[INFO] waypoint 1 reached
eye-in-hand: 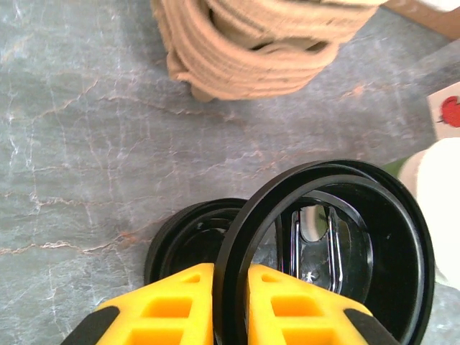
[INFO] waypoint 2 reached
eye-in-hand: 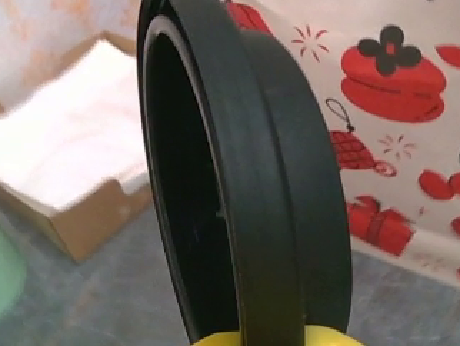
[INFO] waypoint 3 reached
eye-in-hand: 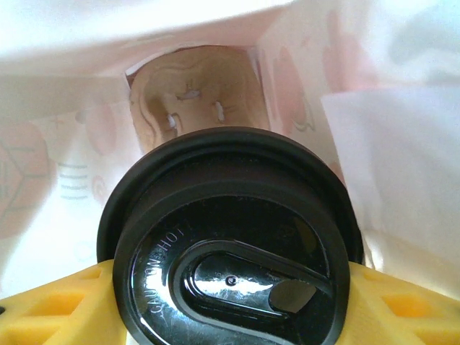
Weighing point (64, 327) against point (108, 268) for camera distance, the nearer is point (64, 327).
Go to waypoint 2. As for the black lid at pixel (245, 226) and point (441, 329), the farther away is point (441, 329).
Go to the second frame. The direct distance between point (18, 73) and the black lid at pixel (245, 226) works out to 62.7 centimetres.
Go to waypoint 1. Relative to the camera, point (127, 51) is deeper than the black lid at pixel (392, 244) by 10.0 centimetres.
